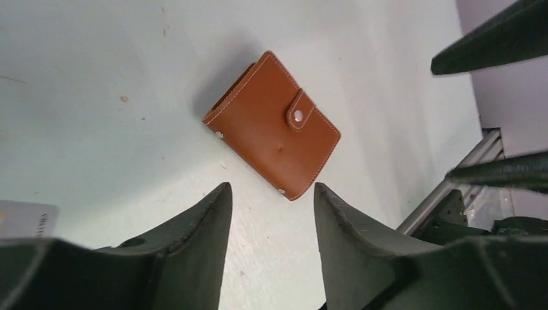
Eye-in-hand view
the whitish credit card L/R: left
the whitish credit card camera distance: 15.7 centimeters
